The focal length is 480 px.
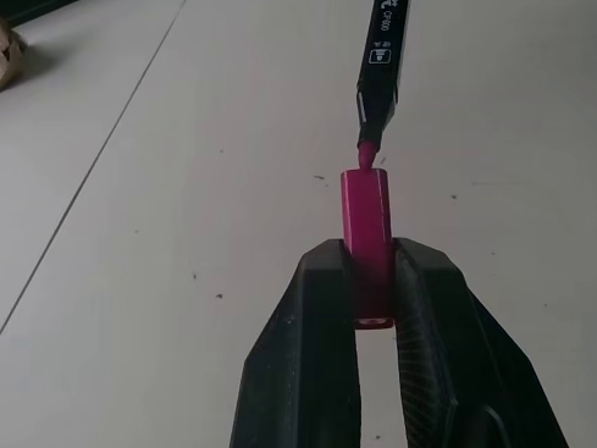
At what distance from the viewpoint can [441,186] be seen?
0.714ft

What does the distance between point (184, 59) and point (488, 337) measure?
34.3 cm

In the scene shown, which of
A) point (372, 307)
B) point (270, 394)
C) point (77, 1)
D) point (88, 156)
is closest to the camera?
point (270, 394)

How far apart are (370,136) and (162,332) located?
0.134 metres

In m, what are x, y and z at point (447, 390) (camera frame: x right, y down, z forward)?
(0.019, 0.021, 0.060)

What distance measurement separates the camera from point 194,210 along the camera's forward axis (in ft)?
0.809

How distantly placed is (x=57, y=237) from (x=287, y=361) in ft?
0.763

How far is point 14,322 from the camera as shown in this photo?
22.8 cm

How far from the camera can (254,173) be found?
254mm

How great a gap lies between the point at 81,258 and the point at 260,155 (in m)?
0.105

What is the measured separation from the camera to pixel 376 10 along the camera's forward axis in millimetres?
132

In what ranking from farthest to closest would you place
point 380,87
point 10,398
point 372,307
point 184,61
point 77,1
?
point 77,1
point 184,61
point 10,398
point 380,87
point 372,307

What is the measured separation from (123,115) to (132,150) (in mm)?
45

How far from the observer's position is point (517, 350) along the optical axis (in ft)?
0.215

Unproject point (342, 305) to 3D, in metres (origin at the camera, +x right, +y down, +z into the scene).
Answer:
(0.007, 0.012, 0.071)

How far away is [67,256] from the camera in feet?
0.816

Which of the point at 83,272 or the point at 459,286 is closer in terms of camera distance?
the point at 459,286

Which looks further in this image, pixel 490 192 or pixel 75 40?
pixel 75 40

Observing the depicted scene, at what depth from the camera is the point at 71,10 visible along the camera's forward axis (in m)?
0.492

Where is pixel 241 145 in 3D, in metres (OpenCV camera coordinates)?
(-0.032, -0.044, 0.272)

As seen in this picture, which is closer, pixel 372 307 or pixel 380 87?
pixel 372 307

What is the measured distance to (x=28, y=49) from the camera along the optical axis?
1.465ft

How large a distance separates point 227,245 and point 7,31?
1.000ft
